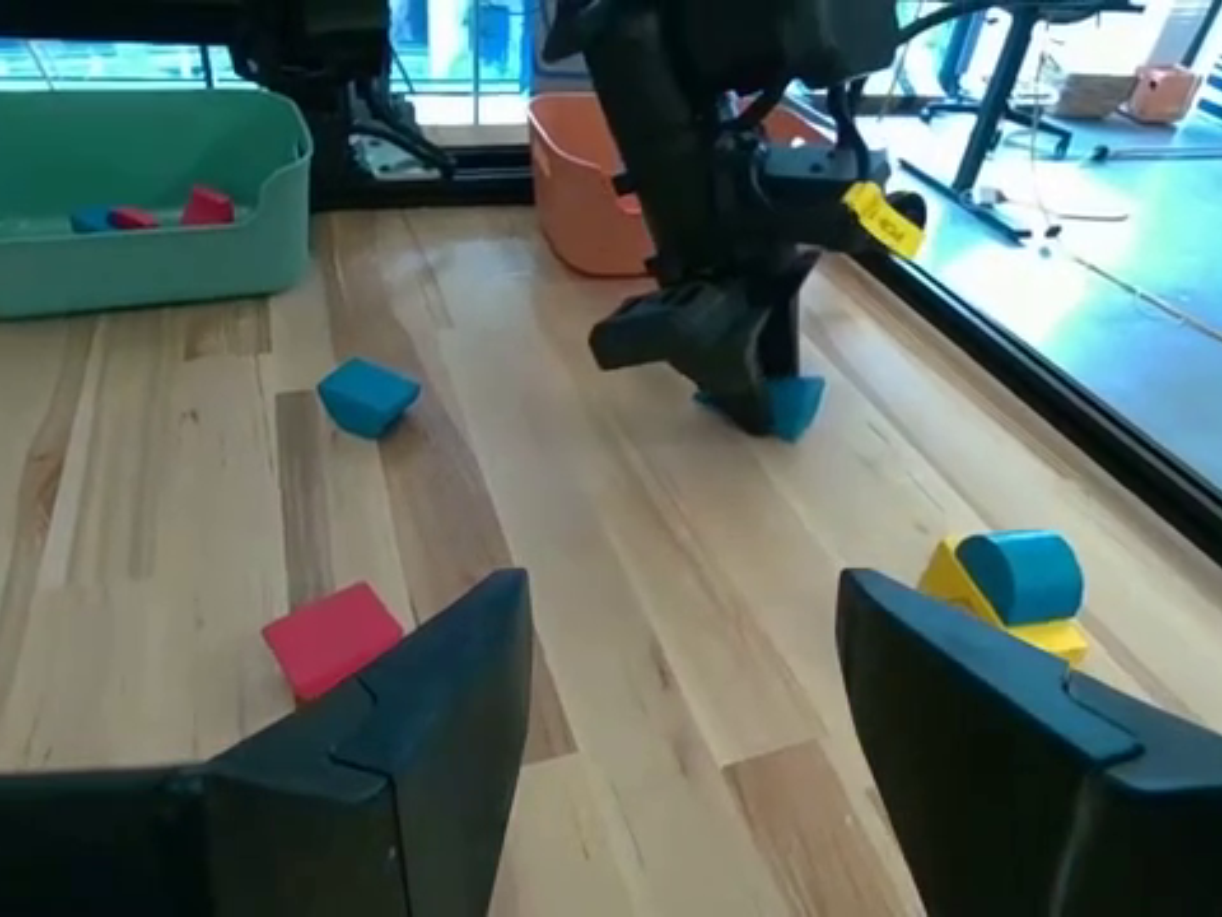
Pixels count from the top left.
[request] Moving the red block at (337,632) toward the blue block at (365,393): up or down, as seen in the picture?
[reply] Up.
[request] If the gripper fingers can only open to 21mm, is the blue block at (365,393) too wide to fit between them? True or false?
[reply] True.
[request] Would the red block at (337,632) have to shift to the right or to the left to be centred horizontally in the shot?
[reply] Right.
